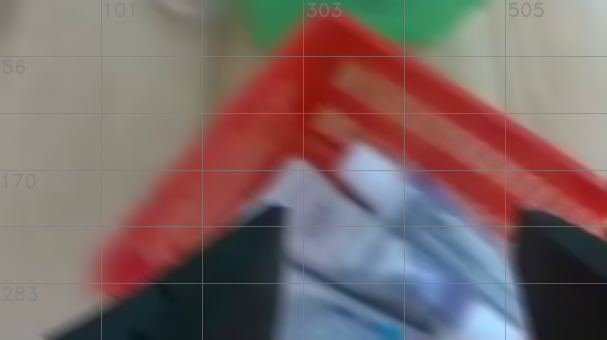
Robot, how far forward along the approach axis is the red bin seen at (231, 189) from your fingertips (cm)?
7.3 centimeters.
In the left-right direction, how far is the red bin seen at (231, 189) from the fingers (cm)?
Left: 5.0 centimeters.
